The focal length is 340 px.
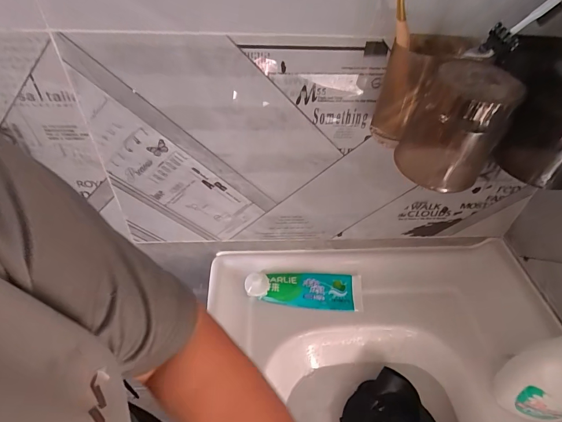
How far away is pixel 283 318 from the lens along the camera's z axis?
0.51m

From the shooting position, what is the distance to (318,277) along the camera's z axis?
0.54m

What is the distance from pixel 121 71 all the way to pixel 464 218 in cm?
50.0

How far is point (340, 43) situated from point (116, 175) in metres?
0.31

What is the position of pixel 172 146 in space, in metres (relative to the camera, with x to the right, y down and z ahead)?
(-0.130, -0.077, 0.411)

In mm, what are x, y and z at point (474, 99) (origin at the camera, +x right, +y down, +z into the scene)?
(146, -84, 259)

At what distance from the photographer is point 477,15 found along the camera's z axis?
0.33 meters

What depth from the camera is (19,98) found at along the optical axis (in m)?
0.36

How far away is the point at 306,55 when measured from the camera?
1.127ft

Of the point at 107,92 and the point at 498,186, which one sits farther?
the point at 498,186

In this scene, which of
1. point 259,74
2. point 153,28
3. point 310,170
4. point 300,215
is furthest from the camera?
point 300,215

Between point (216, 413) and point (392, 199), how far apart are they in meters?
0.34

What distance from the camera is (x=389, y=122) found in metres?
0.37

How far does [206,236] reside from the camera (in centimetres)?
52.5

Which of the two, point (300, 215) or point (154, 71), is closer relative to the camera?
point (154, 71)

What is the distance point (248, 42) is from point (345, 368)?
448mm

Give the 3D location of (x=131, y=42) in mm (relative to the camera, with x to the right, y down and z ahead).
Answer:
(-141, -159, 323)

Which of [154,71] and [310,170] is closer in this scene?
[154,71]

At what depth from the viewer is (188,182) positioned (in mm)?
451

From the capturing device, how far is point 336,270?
1.795ft

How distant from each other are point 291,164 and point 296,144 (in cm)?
3.0

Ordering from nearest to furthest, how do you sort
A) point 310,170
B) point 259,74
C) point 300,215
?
point 259,74, point 310,170, point 300,215

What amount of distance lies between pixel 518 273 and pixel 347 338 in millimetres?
296
